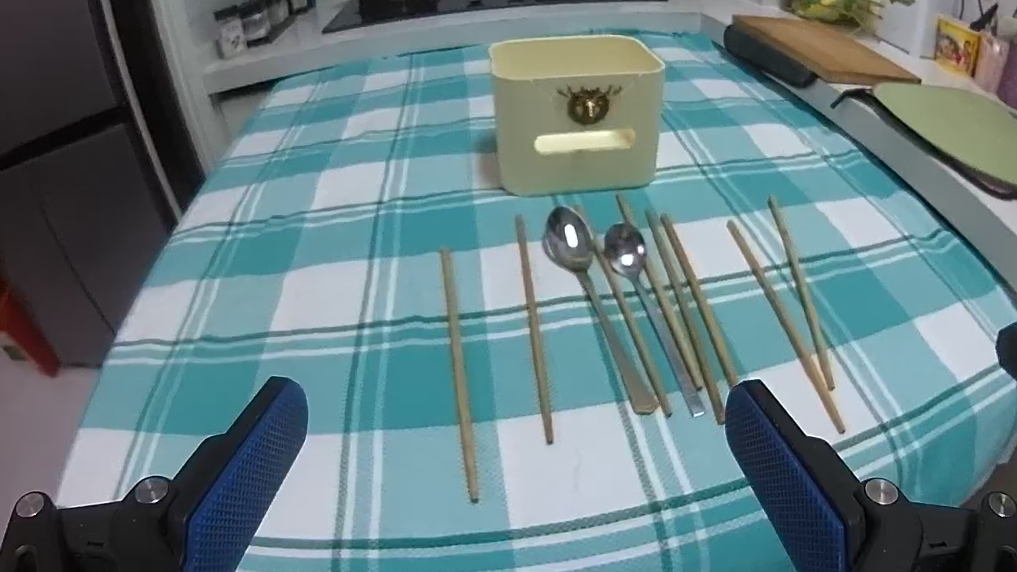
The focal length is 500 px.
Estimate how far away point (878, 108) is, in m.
0.487
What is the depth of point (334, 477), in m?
0.261
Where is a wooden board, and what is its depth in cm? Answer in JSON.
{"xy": [812, 45], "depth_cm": 65.3}
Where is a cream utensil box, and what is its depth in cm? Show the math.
Location: (578, 103)
Edge pixels: (496, 119), (661, 107)
Size in the image = √((661 - 496)² + (119 - 107)²) = 165 px
Physical size ≈ 15.3 cm
Distance = focal length × physical size / size in the image = 500 × 15.3 / 165 = 46.4 cm
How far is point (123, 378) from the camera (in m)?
0.316
